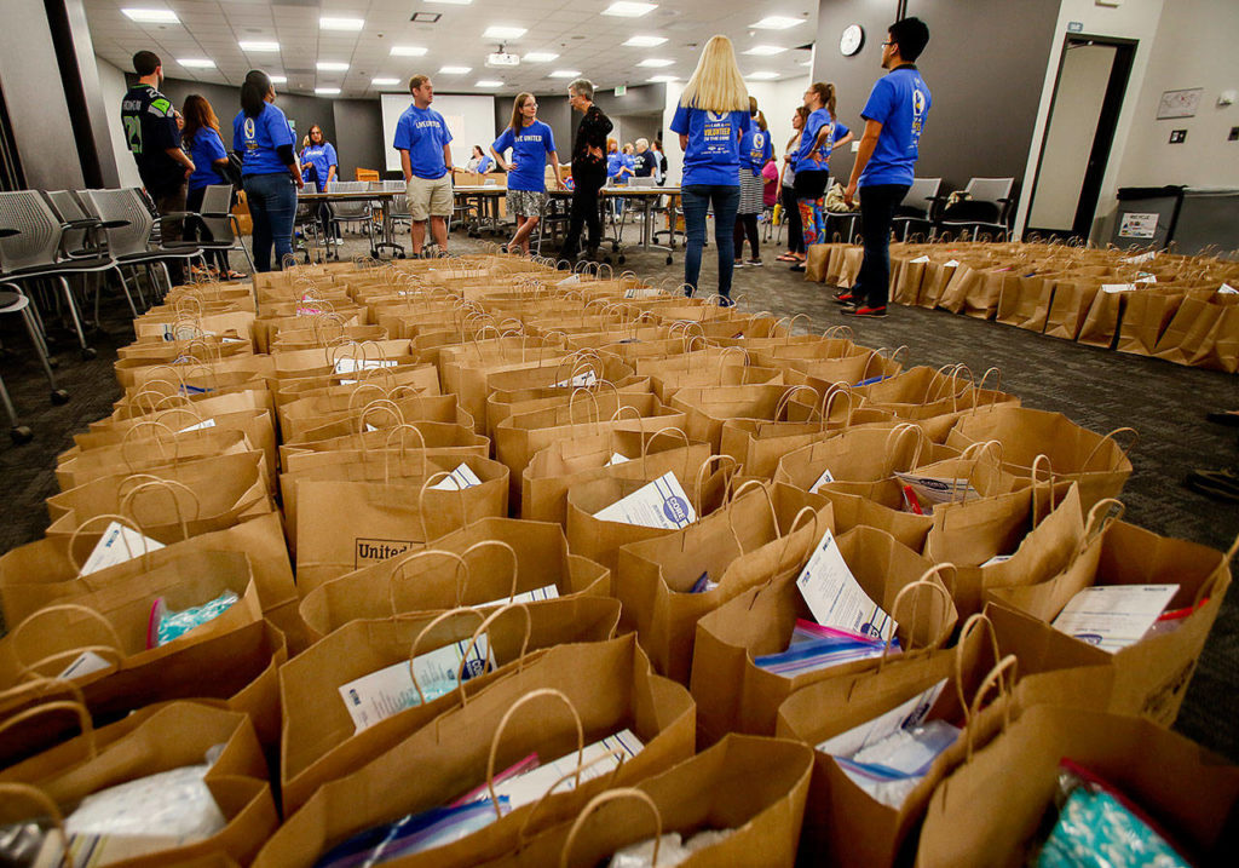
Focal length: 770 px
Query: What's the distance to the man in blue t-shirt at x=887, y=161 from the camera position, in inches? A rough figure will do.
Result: Measured from the camera, the man in blue t-shirt at x=887, y=161 is 182in away.
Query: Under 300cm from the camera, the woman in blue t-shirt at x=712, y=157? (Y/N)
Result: N
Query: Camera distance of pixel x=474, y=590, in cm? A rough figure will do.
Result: Pixel x=474, y=590 has a depth from the camera of 176cm.
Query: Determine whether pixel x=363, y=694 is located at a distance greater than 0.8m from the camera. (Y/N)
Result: Y
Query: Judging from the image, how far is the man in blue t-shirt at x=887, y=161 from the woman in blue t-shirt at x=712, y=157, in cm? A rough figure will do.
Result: The estimated distance from the woman in blue t-shirt at x=712, y=157 to the man in blue t-shirt at x=887, y=161 is 113cm.
